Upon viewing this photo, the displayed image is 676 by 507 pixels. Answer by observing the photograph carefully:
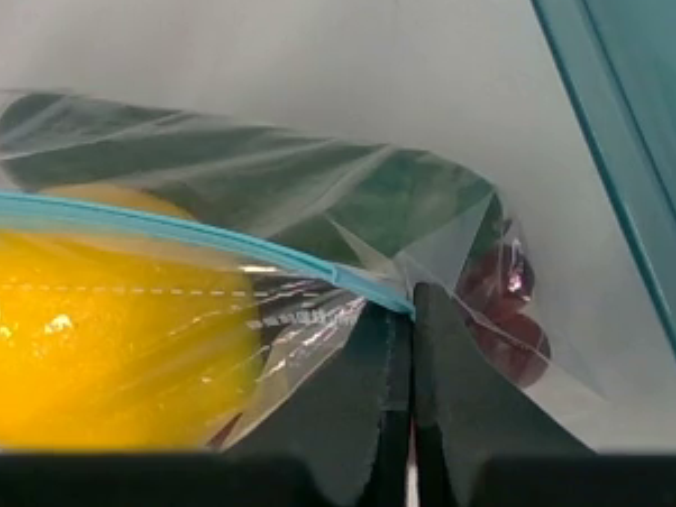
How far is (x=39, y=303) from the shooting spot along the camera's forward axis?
7.78 inches

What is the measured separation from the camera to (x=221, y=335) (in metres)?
0.189

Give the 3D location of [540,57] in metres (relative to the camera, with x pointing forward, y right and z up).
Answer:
(0.327, 0.077, 0.075)

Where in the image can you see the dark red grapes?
[504,303]

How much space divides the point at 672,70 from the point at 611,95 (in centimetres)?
9.6

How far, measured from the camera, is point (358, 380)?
0.102 metres

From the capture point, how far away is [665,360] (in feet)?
0.945

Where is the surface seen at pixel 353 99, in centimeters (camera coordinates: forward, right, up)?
(34.7, 0.7, 6.1)

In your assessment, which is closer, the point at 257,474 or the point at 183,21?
the point at 257,474

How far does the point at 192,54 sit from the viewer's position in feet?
1.231

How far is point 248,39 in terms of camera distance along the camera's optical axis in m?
0.369

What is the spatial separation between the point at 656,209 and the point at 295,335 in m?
0.101

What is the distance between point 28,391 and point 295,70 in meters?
0.197

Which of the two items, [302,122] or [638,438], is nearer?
[638,438]

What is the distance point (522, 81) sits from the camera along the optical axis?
1.071 ft

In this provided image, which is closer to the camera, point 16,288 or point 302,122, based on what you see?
point 16,288

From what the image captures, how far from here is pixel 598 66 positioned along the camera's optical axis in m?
0.233

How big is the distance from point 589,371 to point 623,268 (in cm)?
3.8
